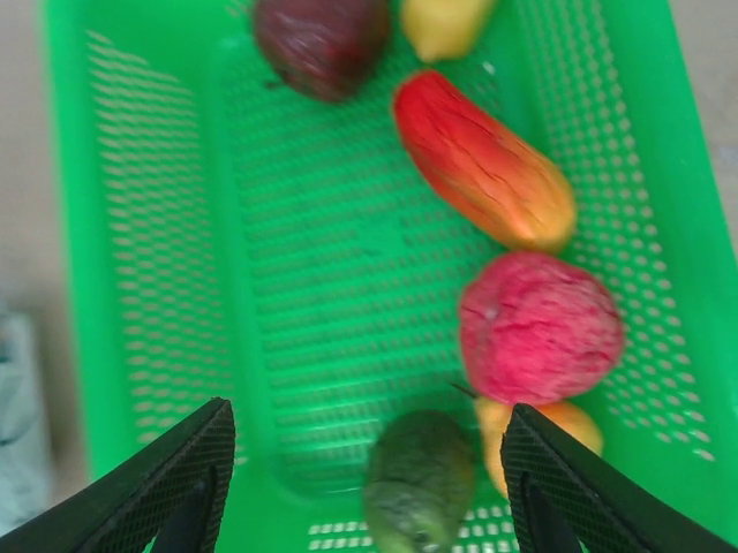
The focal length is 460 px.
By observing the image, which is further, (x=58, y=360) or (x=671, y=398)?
(x=58, y=360)

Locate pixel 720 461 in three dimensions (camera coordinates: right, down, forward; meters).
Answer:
(0.128, 0.068, 0.163)

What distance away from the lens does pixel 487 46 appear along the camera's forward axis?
0.882 ft

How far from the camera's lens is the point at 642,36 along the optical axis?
168 millimetres

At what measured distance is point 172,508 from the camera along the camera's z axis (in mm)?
71

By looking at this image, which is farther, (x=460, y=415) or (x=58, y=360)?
(x=58, y=360)

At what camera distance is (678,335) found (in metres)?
0.174

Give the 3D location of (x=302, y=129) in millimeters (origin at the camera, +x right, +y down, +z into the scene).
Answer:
(-40, -92, 288)

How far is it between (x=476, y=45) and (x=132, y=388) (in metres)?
0.265

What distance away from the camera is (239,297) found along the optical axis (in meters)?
0.287

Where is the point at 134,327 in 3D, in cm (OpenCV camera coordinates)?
(-11.2, 2.6, 21.7)

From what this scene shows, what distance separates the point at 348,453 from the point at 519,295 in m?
0.145

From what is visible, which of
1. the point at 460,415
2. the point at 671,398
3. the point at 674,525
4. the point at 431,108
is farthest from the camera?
the point at 460,415

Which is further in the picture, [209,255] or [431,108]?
[209,255]

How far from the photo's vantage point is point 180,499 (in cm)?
7.3

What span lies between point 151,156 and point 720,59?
0.317m

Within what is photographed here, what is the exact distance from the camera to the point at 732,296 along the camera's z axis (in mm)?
154

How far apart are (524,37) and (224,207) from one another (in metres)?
0.205

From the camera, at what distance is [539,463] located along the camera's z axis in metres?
0.078

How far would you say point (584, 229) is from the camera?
0.747ft

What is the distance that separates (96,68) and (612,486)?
27.0 centimetres

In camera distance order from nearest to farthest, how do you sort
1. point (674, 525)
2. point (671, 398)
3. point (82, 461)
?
point (674, 525), point (671, 398), point (82, 461)

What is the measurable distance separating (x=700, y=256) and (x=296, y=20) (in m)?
0.201
